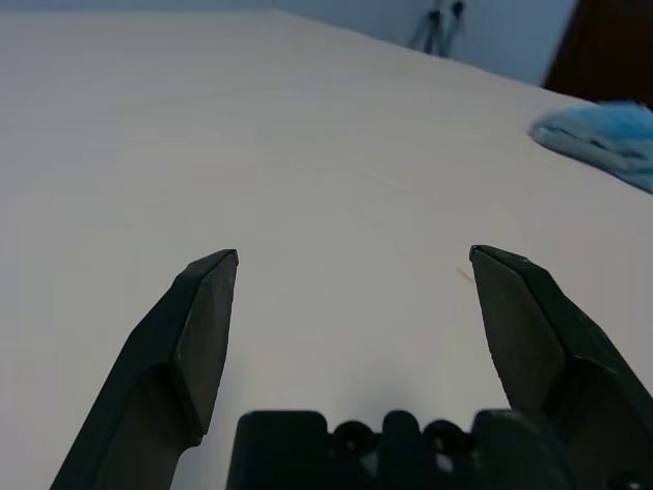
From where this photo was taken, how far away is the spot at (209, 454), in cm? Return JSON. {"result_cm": 16.6}
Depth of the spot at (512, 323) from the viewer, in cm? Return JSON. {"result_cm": 10.0}
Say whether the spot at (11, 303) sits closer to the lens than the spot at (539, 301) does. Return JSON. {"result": false}
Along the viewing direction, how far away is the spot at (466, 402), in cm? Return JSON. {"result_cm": 20.3}
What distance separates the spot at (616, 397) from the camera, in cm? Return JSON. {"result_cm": 7.2}
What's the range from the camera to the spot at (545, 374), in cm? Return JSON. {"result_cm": 8.3}
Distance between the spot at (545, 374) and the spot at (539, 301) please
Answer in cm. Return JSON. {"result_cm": 1.6}
